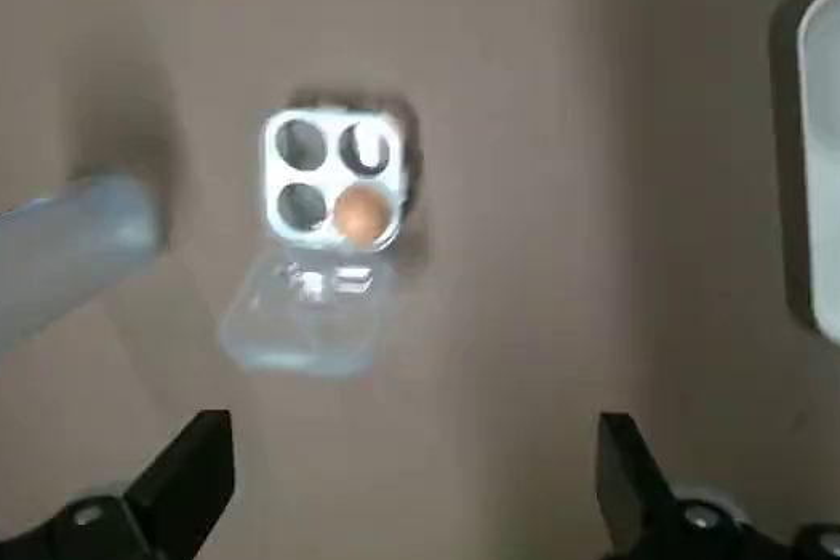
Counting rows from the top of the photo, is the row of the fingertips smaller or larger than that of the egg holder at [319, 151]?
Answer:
larger
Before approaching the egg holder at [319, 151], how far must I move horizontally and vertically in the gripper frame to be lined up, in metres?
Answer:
left: 0.098 and up: 0.062
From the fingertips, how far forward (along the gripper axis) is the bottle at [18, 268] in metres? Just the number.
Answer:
0.219
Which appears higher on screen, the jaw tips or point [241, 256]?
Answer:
point [241, 256]
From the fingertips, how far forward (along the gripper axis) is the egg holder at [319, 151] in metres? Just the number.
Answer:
0.324
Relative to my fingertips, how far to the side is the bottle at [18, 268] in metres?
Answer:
left: 0.263
